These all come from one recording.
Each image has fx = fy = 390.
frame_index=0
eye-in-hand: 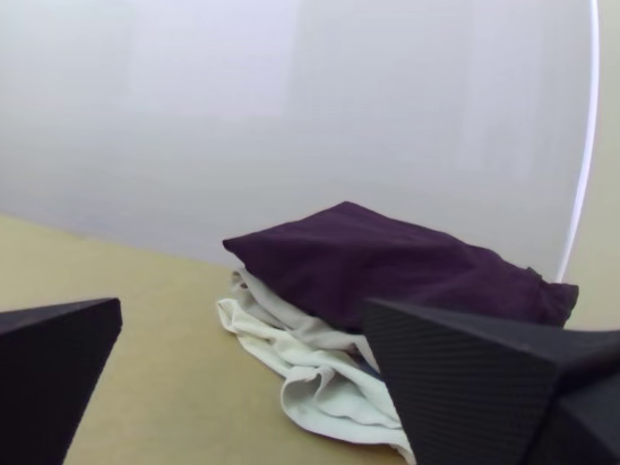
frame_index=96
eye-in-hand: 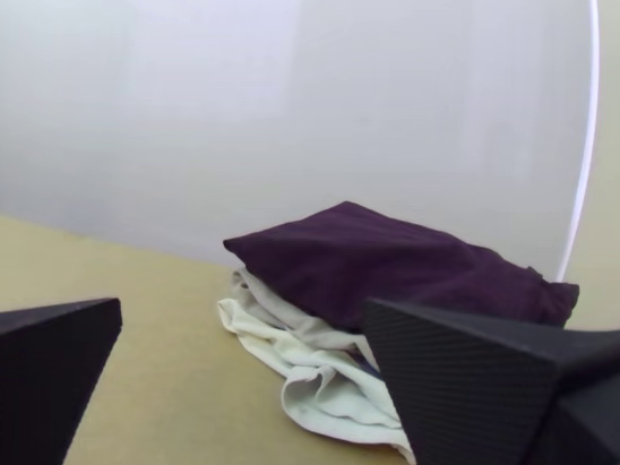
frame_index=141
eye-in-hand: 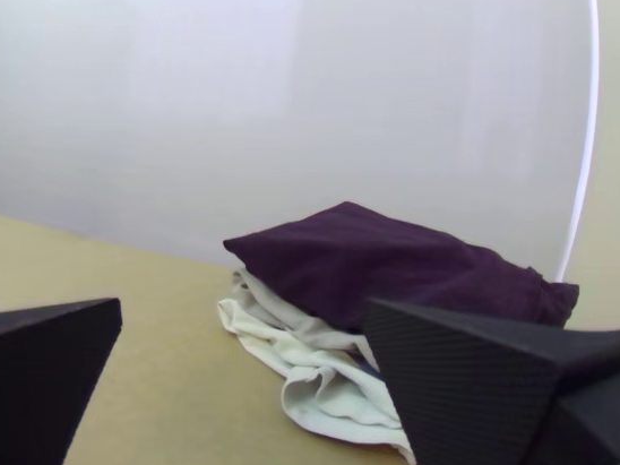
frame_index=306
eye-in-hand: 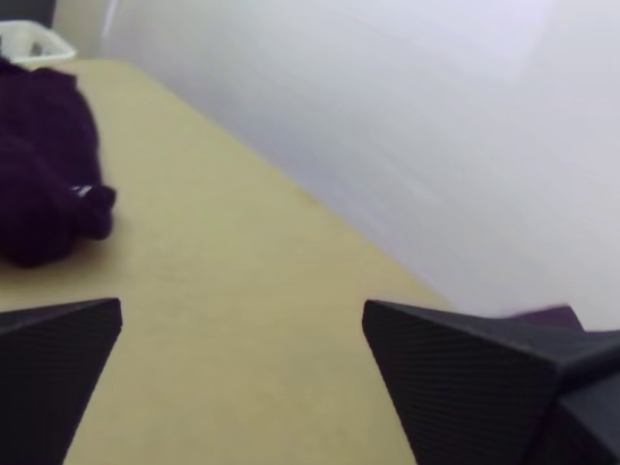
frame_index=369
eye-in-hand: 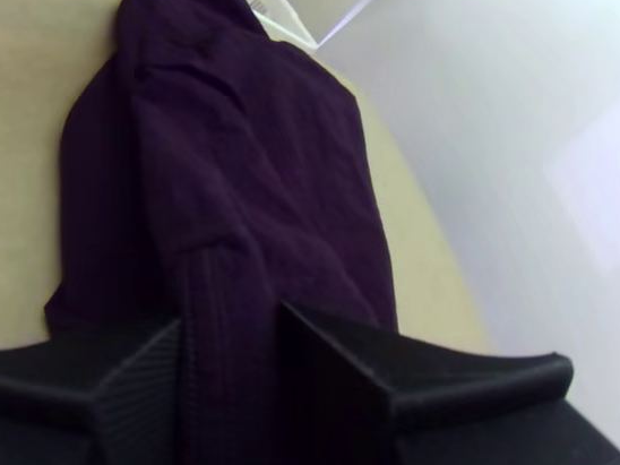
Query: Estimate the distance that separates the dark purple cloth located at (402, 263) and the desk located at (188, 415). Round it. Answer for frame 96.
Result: About 21 centimeters
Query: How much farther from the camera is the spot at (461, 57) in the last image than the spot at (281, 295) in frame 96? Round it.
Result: 34 centimeters
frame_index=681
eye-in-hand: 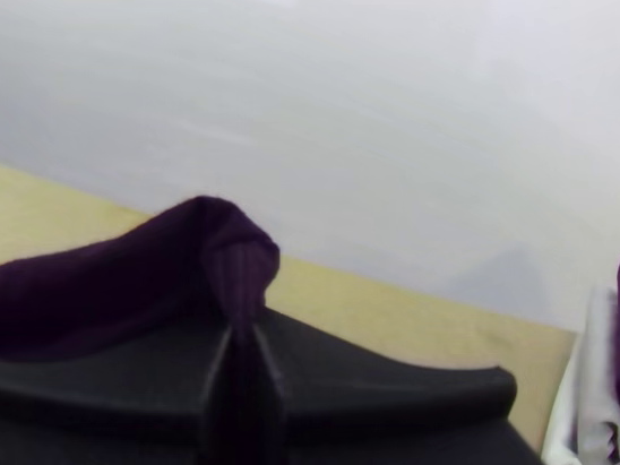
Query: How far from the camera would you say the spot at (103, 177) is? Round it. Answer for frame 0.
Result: About 66 centimeters
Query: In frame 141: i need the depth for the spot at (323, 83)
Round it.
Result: About 62 centimeters
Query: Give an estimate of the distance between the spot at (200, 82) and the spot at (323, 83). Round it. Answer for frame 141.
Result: About 21 centimeters
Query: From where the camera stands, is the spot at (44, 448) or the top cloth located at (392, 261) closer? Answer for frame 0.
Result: The spot at (44, 448)
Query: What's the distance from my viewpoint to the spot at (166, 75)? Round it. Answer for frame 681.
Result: About 35 centimeters
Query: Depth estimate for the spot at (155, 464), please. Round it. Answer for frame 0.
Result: About 20 centimeters
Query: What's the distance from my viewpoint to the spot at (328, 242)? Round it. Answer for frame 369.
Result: About 22 centimeters
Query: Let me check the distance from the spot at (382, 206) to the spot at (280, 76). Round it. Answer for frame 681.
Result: About 17 centimeters
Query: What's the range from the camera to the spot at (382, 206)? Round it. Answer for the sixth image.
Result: About 41 centimeters
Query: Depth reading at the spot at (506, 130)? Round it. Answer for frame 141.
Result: About 64 centimeters
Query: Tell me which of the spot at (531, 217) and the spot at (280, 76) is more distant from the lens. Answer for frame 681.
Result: The spot at (531, 217)
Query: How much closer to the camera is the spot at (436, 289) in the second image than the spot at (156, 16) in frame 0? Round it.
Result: 30 centimeters
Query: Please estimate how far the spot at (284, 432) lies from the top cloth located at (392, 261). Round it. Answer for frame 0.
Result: About 16 centimeters
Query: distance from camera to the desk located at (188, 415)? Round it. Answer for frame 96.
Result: About 25 centimeters
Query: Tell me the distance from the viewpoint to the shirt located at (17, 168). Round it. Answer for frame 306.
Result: About 26 centimeters
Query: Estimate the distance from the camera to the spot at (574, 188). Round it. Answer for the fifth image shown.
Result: About 52 centimeters
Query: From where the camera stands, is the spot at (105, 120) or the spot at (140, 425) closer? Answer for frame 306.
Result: The spot at (140, 425)
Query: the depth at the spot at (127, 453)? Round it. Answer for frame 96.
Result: About 20 centimeters
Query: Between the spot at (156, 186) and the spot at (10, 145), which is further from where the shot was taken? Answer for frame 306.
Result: The spot at (156, 186)
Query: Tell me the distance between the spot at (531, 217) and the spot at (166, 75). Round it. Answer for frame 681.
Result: About 44 centimeters
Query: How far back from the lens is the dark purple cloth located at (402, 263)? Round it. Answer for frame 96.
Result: About 33 centimeters
